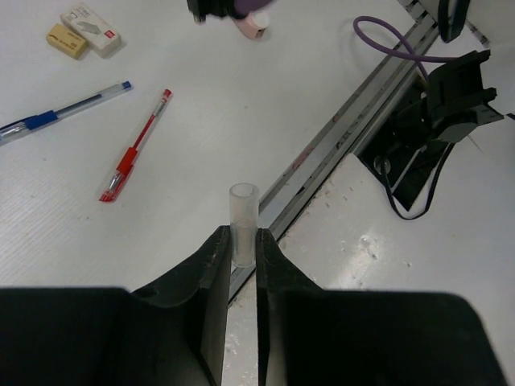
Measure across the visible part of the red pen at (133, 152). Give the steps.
Real span ≈ 14.7 cm
Endpoints: (106, 202), (168, 89)
Span in the image = √((168 − 106)² + (202 − 89)²) = 129 px
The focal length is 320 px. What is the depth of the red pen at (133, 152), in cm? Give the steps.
Distance = focal length × real span ÷ span in the image = 320 × 14.7 ÷ 129 = 36.5 cm
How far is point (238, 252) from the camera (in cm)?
13.8
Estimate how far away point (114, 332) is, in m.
0.035
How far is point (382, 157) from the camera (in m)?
0.460
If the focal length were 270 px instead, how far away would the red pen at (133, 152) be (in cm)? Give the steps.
Distance = focal length × real span ÷ span in the image = 270 × 14.7 ÷ 129 = 30.8 cm
